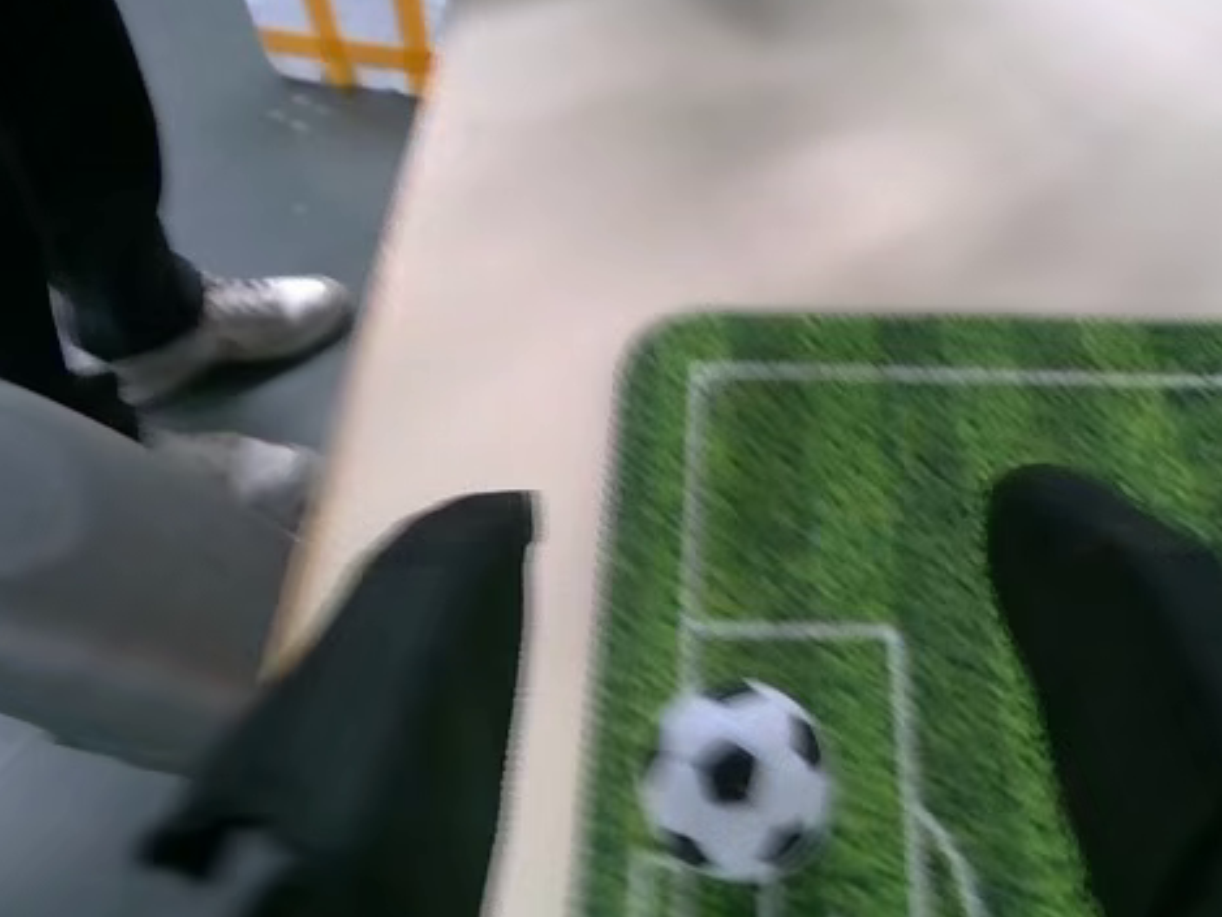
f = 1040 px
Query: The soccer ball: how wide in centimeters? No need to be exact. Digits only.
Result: 2
